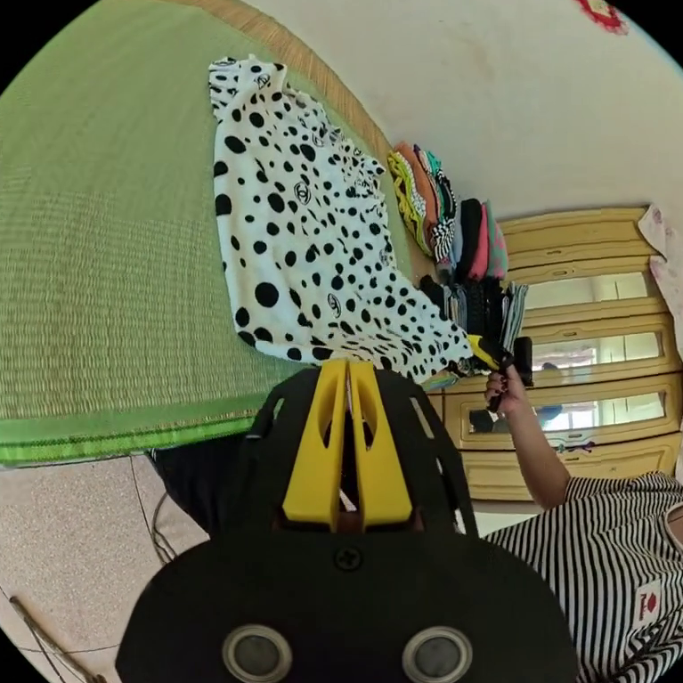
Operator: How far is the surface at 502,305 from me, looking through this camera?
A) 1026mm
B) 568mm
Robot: A
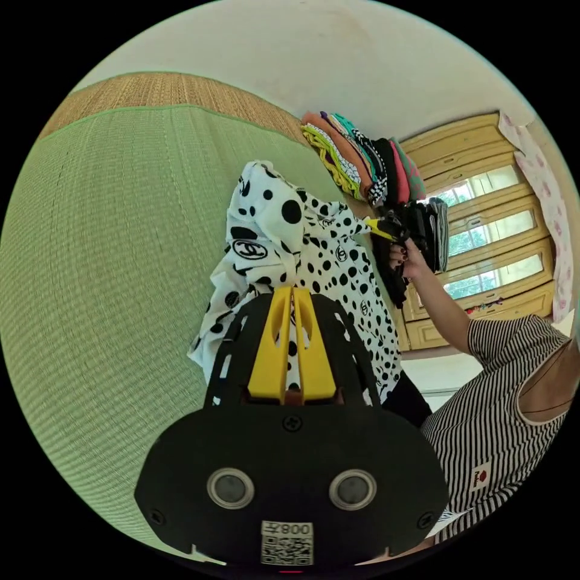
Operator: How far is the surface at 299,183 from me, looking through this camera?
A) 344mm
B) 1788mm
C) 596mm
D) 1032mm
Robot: A
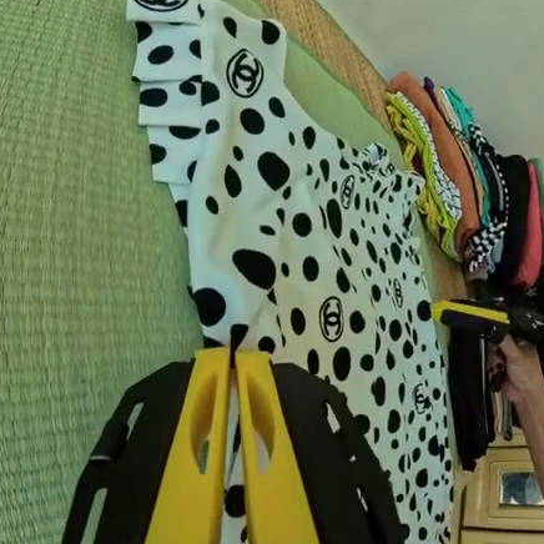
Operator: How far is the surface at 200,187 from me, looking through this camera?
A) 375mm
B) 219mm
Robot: B
